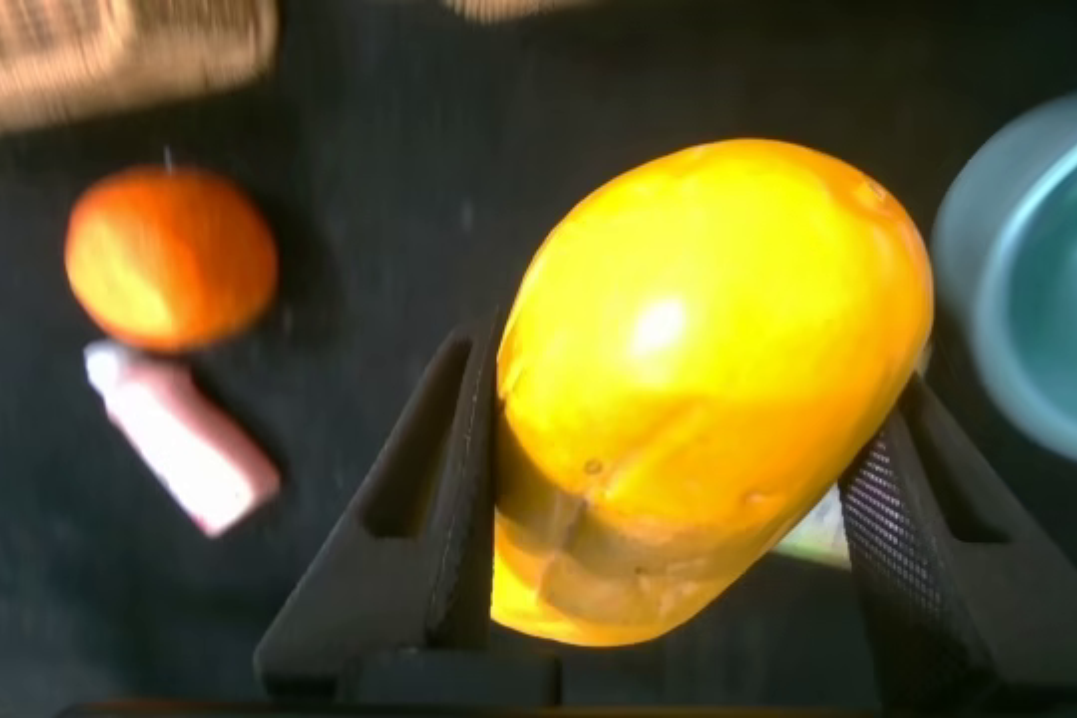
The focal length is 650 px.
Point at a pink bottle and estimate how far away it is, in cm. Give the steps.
Pixel: (200, 451)
Edge pixels: (99, 341), (250, 511)
Size in the image = √((250 − 99)² + (511 − 341)²) = 227 px
Physical size ≈ 11.9 cm
Depth = focal length × physical size / size in the image = 650 × 11.9 / 227 = 34.1 cm
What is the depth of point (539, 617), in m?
0.12
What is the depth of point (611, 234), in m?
0.09
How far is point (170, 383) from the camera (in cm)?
33.6
